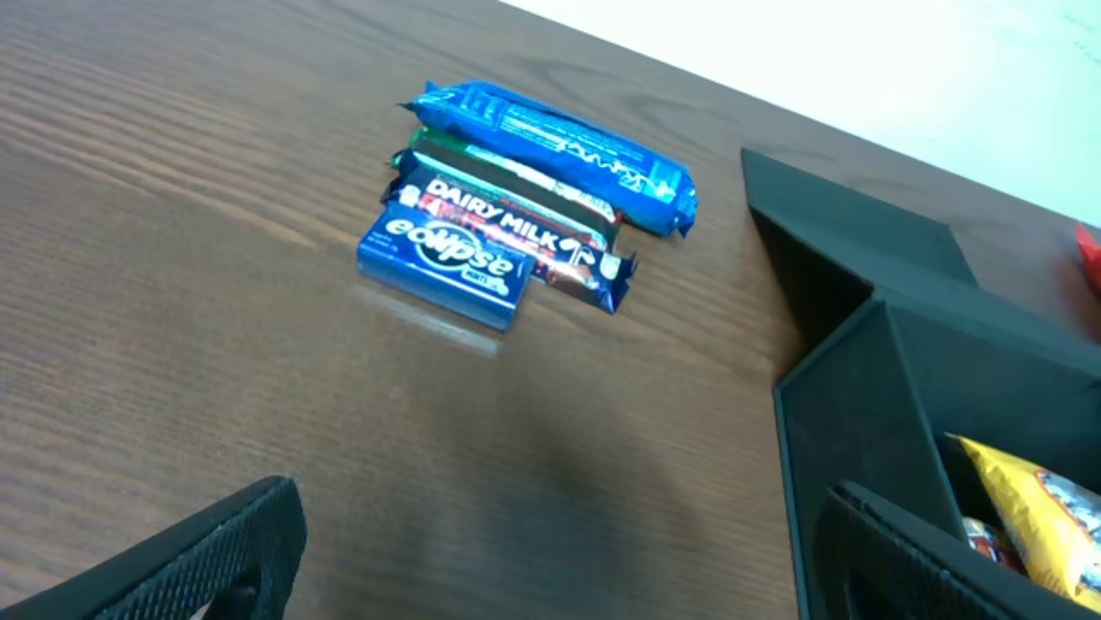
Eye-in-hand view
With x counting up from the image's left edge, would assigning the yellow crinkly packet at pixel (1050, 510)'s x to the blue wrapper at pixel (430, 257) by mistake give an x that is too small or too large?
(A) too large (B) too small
A
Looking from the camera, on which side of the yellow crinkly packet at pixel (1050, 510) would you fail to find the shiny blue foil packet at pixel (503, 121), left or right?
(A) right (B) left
A
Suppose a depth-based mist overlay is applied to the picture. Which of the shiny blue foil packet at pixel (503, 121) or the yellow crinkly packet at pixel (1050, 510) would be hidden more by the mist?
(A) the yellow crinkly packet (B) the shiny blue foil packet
B
